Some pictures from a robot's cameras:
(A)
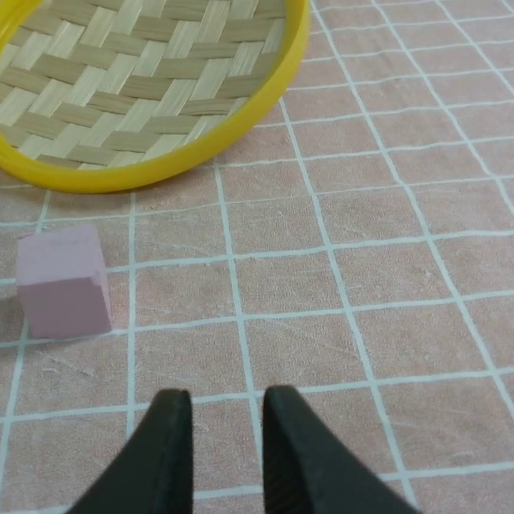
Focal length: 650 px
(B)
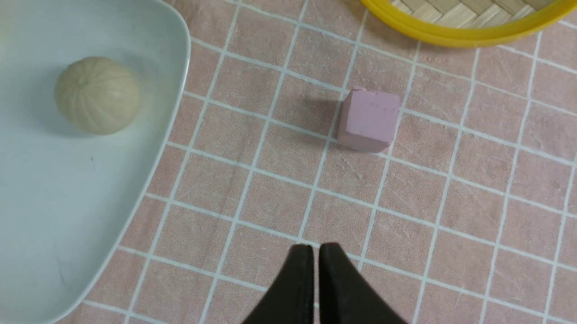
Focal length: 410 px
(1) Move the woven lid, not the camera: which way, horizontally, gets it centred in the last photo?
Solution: Left
